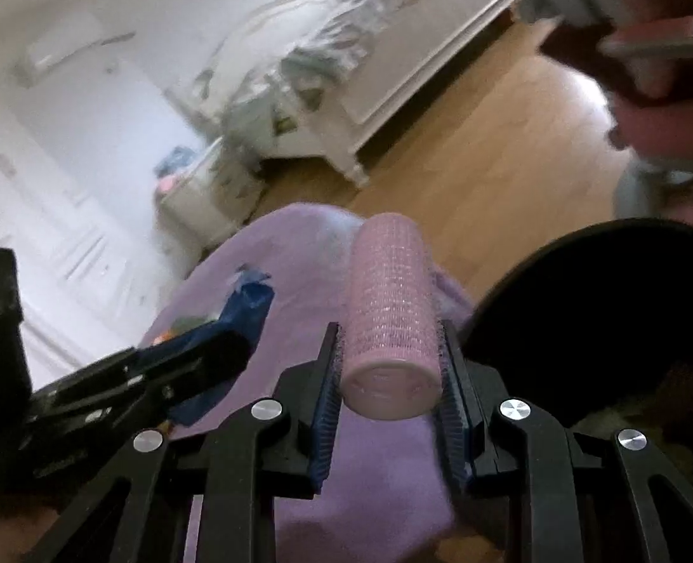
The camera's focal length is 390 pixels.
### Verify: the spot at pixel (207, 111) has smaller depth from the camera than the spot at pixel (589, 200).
Nope.

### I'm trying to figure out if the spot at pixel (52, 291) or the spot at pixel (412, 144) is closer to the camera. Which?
The spot at pixel (52, 291).

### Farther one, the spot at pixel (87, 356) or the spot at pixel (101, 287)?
The spot at pixel (101, 287).

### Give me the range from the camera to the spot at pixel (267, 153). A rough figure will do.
Approximately 2.8 meters.

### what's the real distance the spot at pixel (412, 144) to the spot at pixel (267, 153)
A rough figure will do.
Approximately 1.4 meters.

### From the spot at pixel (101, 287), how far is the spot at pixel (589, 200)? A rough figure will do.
Approximately 1.8 meters.

